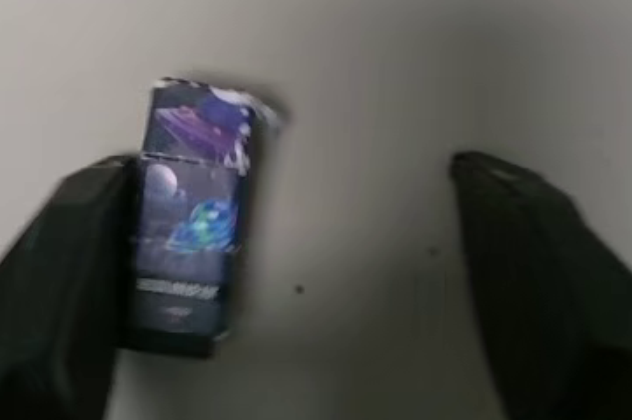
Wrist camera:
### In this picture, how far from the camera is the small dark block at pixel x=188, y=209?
10.8 centimeters

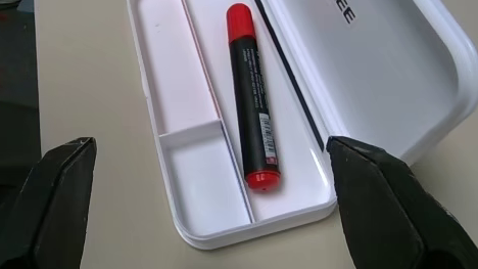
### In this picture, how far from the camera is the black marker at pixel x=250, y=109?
22.0 centimeters

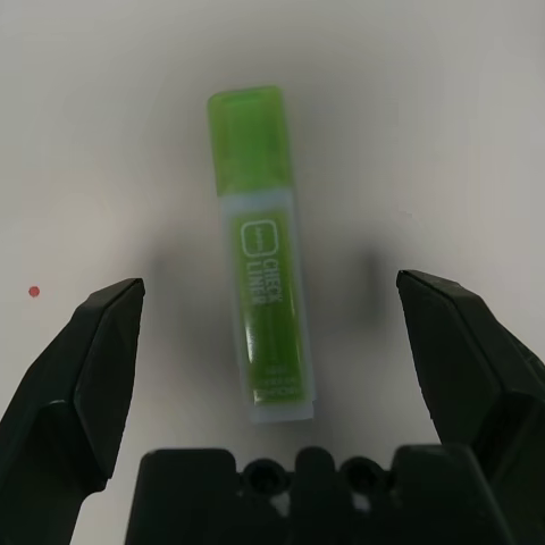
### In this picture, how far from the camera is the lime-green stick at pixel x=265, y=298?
14.2 centimeters

